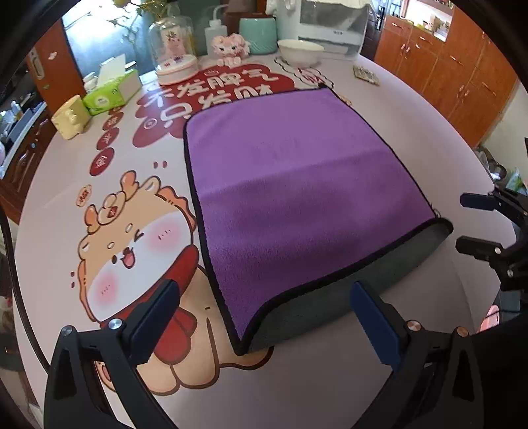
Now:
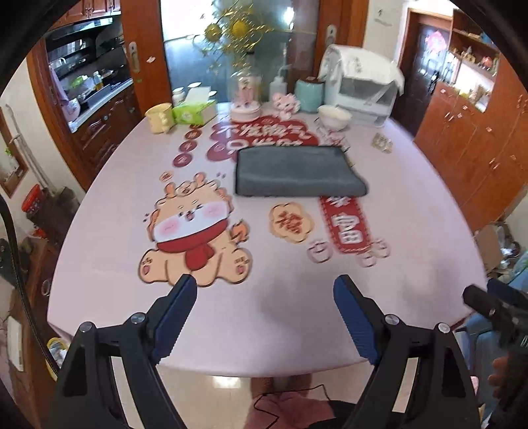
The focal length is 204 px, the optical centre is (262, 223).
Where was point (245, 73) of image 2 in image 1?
[169, 21]
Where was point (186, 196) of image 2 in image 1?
[115, 221]
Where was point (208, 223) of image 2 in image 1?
[164, 264]
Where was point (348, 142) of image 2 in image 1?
[327, 78]
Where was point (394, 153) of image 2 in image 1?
[383, 86]
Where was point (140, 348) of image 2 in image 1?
on the gripper
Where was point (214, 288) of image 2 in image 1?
[223, 383]
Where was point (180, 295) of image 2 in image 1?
on the gripper
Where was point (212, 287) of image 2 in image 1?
[219, 383]
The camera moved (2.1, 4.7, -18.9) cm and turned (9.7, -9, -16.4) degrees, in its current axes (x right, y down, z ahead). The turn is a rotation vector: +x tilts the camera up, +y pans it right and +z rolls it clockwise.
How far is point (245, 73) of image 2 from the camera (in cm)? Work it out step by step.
Same point in image 1: (169, 21)
Lens distortion: too large to triangulate
Depth ~ 53.7 cm
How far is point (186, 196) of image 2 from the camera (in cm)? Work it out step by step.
Same point in image 1: (115, 221)
Lens distortion: too large to triangulate
Depth ~ 41.8 cm
